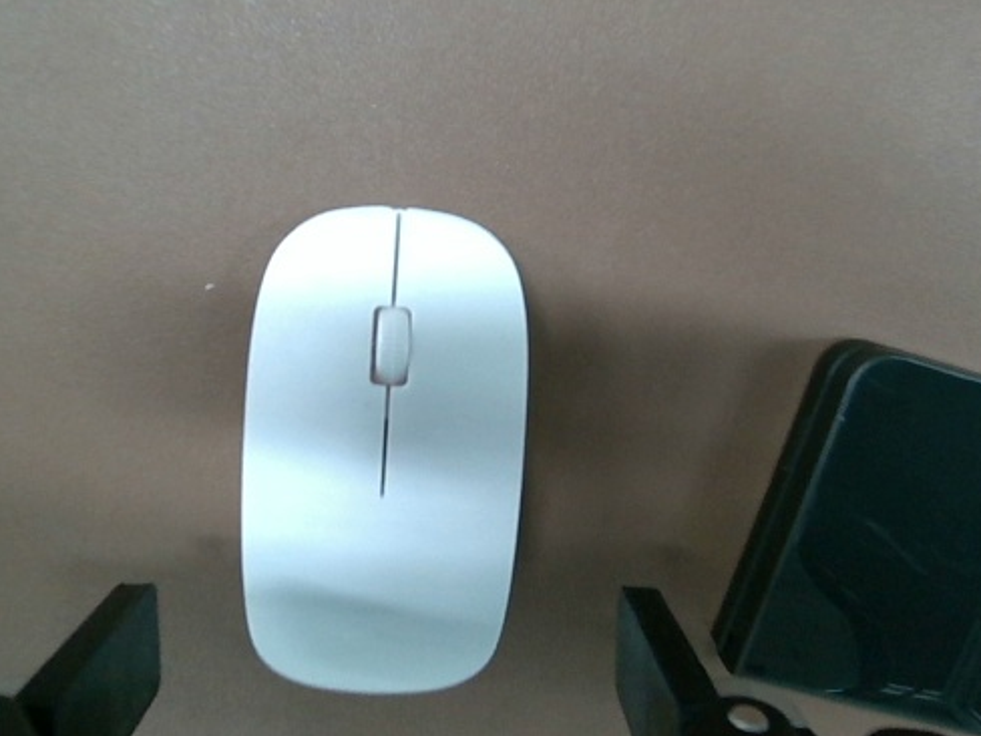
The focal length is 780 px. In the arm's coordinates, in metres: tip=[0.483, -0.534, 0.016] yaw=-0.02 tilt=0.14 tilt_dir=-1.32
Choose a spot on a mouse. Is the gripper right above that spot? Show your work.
Mouse: pixel (386, 445)
Where the gripper would land: (389, 601)
Offset right in the picture ≈ 0.000 m
Offset up in the picture ≈ 0.036 m
Picture right, in the arm's axes = (cos(yaw), sin(yaw)) = (cos(-0.02), sin(-0.02)) = (1.000, -0.020)
Picture up, in the arm's axes = (-sin(yaw), cos(yaw)) = (0.020, 1.000)
Move = offset right × picture right + offset up × picture up = 0.000 × (1.000, -0.020) + 0.036 × (0.020, 1.000) = (0.001, 0.036) m
New position = tip + move = (0.483, -0.534) + (0.001, 0.036) = (0.484, -0.498) m
Distance to move = √(0.001² + 0.036²) = 0.036 m
Lined up (within 0.02 m)? 0.036 ≥ 0.02, so no
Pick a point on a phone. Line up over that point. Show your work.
Phone: pixel (889, 541)
Where the gripper would land: (389, 601)
Offset right in the picture ≈ 0.112 m
Offset up in the picture ≈ 0.005 m
Picture right, in the arm's axes = (cos(yaw), sin(yaw)) = (cos(-0.02), sin(-0.02)) = (1.000, -0.020)
Picture up, in the arm's axes = (-sin(yaw), cos(yaw)) = (0.020, 1.000)
Move = offset right × picture right + offset up × picture up = 0.112 × (1.000, -0.020) + 0.005 × (0.020, 1.000) = (0.112, 0.003) m
New position = tip + move = (0.483, -0.534) + (0.112, 0.003) = (0.595, -0.531) m
Distance to move = √(0.112² + 0.003²) = 0.112 m
Already lined up (within 0.02 m)? 0.112 ≥ 0.02, so no
